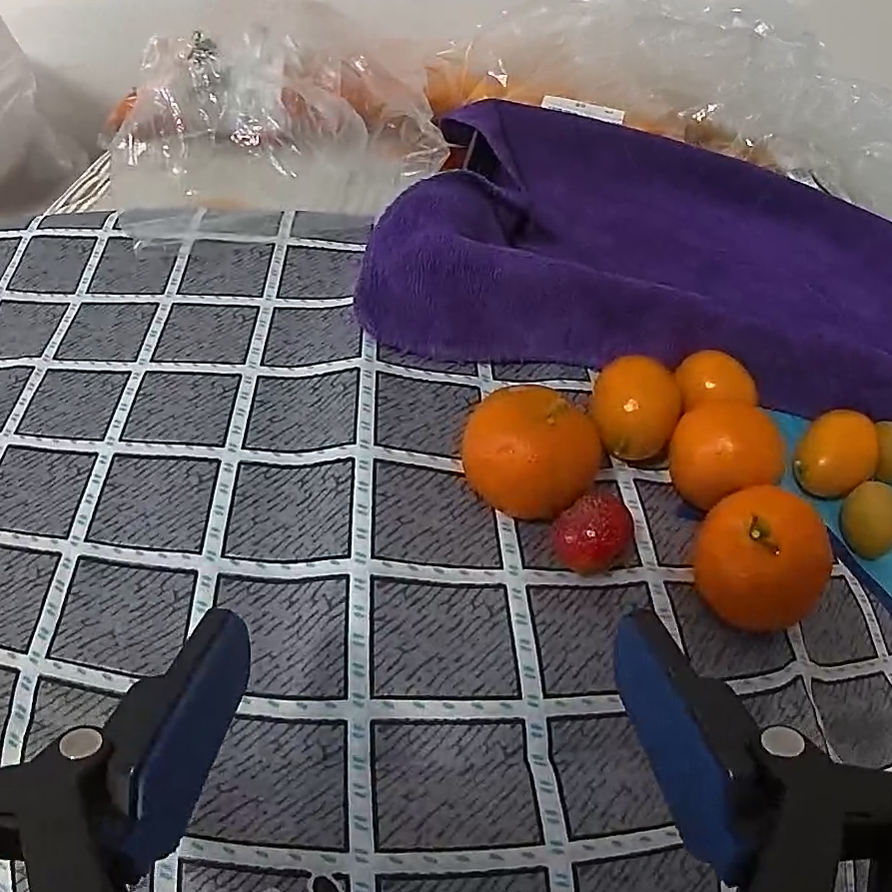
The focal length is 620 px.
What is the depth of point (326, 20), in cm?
31.1
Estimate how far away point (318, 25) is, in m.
0.305
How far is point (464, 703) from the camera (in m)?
0.139
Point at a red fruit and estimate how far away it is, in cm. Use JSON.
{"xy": [595, 529], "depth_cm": 16.1}
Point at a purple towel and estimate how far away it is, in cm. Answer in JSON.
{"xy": [584, 241], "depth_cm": 28.1}
